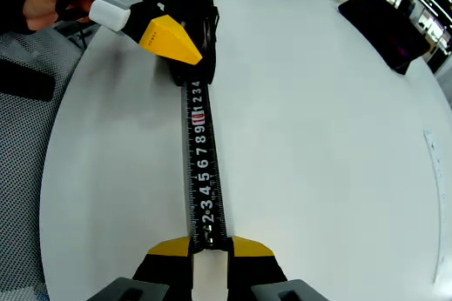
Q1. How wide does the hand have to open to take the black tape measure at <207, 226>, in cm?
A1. 2.2 cm

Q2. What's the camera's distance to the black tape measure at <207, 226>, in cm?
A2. 11.1 cm

